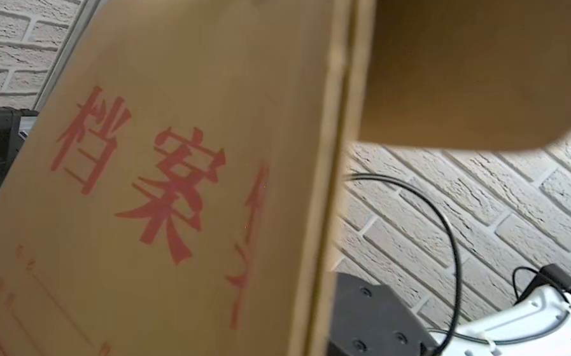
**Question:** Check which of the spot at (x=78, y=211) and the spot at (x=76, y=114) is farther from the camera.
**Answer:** the spot at (x=76, y=114)

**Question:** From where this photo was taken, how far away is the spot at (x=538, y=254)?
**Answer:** 76.2 cm

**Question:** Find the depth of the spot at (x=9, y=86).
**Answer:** 69.0 cm

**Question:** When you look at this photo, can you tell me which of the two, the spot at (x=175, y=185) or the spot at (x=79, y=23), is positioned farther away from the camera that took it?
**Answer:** the spot at (x=79, y=23)

